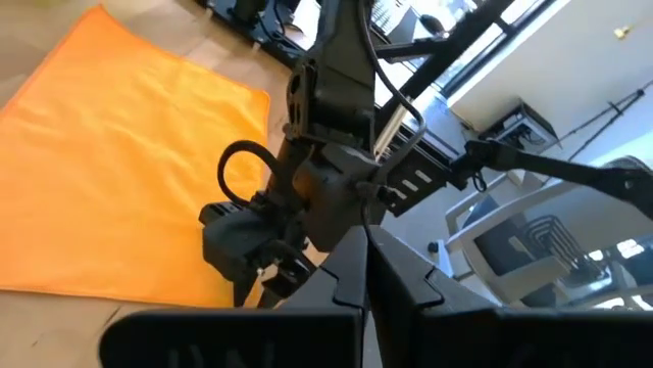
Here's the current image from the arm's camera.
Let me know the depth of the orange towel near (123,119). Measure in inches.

16.8 inches

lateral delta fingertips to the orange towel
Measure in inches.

left by 11.0 inches

